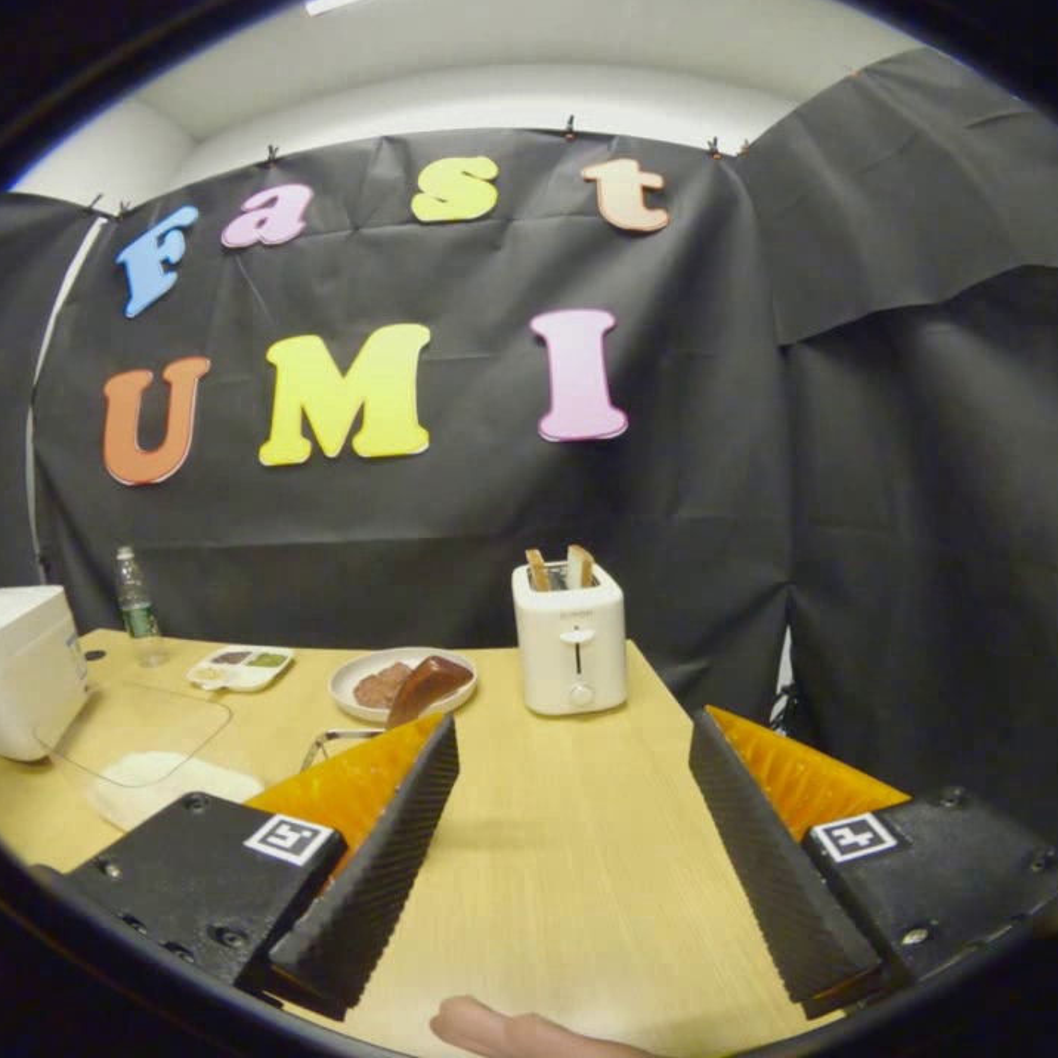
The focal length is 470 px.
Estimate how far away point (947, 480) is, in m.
0.525
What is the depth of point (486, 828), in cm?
32.2
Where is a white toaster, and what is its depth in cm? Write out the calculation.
Pixel: (569, 619)
Opposite edges: (519, 641), (624, 634)
Span in the image = √((624 - 519)² + (641 - 634)²) = 105 px
Real span ≈ 11.7 cm
Depth = focal length · real span / span in the image = 470 · 11.7 / 105 = 52.4 cm
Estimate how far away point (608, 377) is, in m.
0.844
